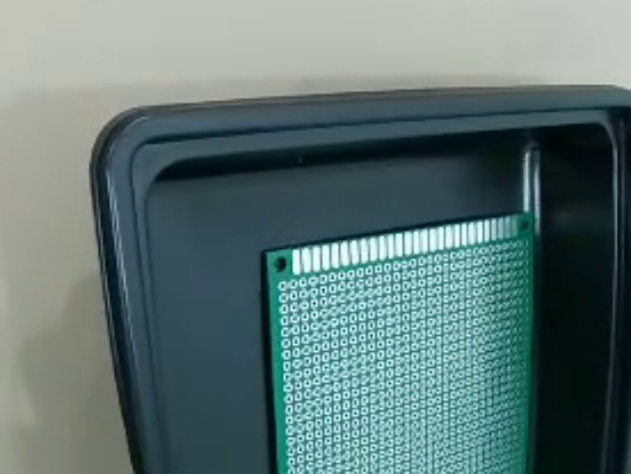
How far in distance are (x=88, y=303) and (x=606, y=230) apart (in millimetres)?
122

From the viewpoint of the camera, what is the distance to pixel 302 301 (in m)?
0.170

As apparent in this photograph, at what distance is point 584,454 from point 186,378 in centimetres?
10.7

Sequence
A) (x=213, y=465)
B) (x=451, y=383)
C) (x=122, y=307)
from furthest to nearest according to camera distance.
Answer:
(x=451, y=383), (x=213, y=465), (x=122, y=307)

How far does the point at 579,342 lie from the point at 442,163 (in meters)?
0.057

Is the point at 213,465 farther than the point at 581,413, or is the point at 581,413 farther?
the point at 581,413

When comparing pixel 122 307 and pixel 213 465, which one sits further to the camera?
pixel 213 465

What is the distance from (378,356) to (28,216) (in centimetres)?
8.2

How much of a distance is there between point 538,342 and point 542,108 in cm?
6.5

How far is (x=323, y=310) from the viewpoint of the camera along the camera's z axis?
0.173 meters

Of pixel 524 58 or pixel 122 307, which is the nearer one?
pixel 122 307

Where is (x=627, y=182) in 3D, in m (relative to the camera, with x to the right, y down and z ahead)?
(0.074, -0.014, 0.187)

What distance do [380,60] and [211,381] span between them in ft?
0.283

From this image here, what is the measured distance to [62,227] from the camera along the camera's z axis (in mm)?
171

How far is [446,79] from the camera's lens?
0.665 ft

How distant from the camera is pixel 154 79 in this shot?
0.175 metres

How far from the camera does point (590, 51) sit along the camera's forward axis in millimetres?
220

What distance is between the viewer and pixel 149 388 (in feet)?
0.408

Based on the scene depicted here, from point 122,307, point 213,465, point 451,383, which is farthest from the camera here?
point 451,383

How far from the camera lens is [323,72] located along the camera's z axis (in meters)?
0.190

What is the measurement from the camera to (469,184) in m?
0.190

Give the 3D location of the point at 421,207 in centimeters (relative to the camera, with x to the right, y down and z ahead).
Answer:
(2.4, -0.7, 18.3)

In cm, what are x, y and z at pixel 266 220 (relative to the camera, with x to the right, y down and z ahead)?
(-1.0, -0.3, 16.6)
